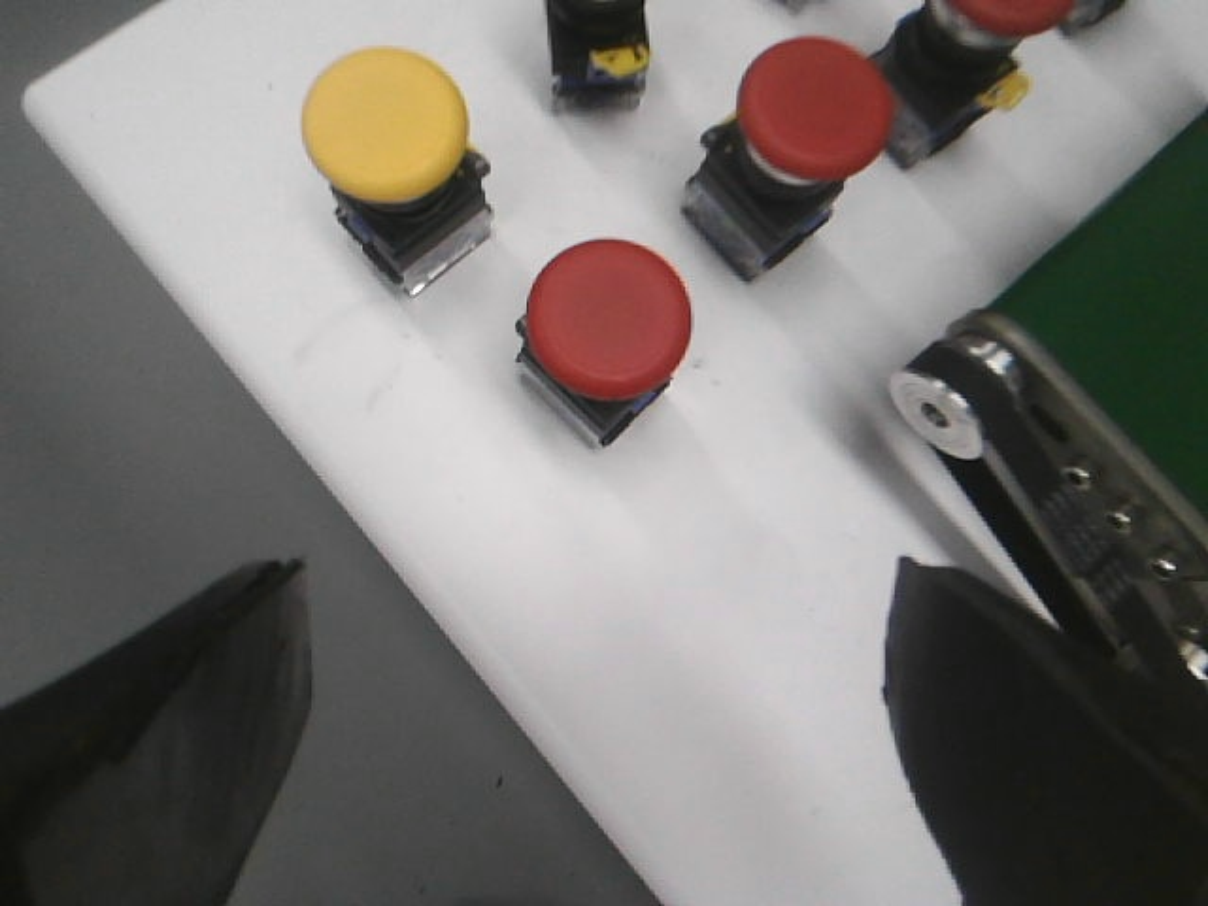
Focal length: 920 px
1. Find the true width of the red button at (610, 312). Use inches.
1.5 in
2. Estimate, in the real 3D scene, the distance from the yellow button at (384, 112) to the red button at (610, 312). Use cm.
6.9 cm
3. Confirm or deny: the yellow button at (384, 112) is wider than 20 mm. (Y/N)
Y
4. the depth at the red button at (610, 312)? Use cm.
20.9 cm
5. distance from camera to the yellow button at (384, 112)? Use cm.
21.2 cm
